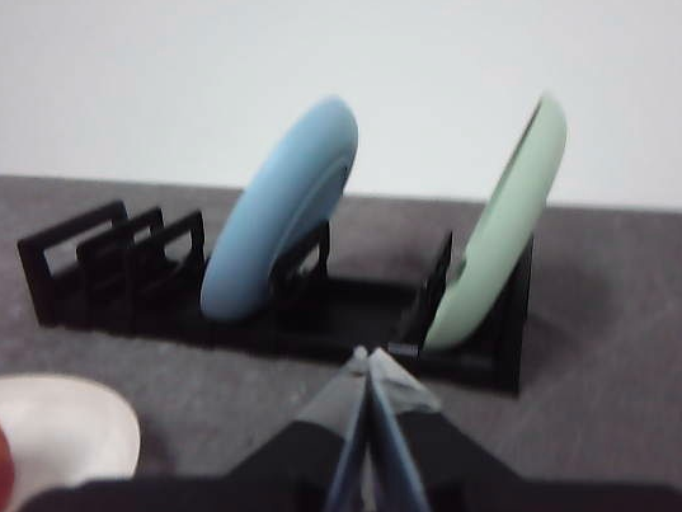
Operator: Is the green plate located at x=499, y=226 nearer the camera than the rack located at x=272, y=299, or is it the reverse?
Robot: the green plate
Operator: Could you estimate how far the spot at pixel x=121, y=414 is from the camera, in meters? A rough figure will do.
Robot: ~0.36 meters
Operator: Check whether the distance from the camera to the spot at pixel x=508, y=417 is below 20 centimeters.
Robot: no
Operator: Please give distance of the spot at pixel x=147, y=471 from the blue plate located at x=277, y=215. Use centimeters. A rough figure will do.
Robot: ~17 centimeters
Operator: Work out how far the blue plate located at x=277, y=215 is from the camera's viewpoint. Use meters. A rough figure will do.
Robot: ~0.37 meters
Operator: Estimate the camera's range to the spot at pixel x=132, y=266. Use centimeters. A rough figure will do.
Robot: ~46 centimeters
